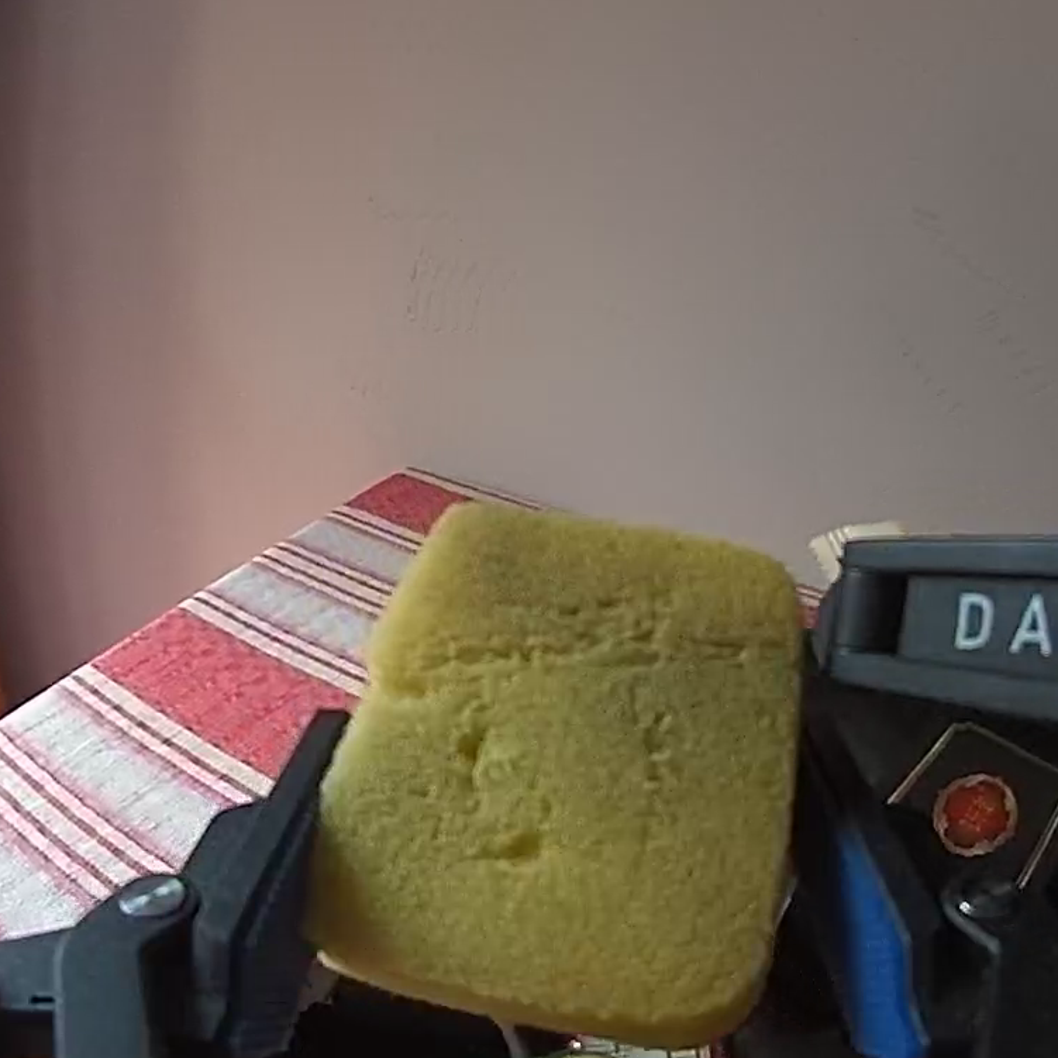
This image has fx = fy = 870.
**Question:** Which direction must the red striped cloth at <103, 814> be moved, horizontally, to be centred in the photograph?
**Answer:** Right.

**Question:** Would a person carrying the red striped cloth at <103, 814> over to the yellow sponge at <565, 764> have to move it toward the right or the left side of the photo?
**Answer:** Right.

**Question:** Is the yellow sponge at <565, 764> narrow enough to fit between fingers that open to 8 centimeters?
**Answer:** Yep.

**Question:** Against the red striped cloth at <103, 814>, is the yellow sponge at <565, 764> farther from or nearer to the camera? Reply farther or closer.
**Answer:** Closer.

